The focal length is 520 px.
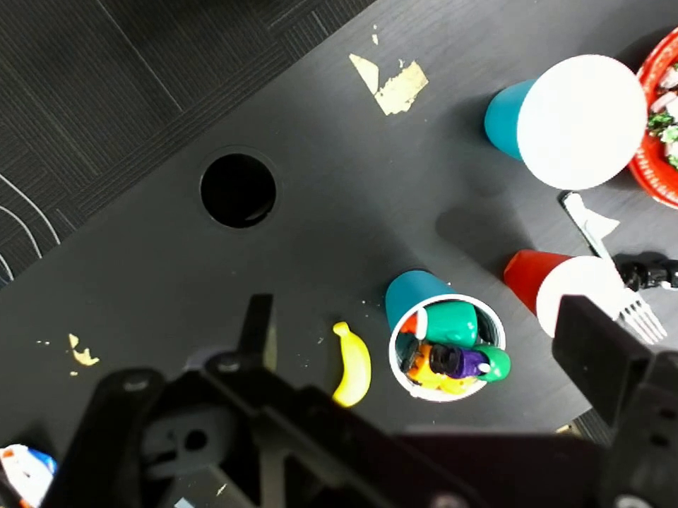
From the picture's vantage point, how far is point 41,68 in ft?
3.65

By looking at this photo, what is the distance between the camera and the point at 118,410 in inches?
3.80

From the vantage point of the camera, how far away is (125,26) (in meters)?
1.11

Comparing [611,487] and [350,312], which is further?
[350,312]

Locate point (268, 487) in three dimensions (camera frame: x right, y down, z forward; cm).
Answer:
(-1.4, 4.5, 9.8)

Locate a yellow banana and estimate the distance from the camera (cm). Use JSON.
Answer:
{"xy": [354, 366], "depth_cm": 54.9}

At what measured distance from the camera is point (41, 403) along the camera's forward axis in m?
0.55

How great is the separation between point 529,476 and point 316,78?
0.44 m

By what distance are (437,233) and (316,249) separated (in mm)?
124

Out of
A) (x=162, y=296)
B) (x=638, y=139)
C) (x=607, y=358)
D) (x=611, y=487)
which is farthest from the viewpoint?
(x=162, y=296)

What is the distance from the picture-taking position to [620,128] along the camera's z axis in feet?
1.33

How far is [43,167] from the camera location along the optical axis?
3.858 feet

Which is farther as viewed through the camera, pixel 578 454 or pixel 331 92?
pixel 331 92

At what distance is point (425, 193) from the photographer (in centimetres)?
52.1

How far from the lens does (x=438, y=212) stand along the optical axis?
0.53 m

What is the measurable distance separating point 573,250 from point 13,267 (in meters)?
1.25

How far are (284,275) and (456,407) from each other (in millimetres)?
259

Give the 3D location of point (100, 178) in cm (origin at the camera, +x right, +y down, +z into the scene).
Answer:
(-56.1, -17.7, 119.7)
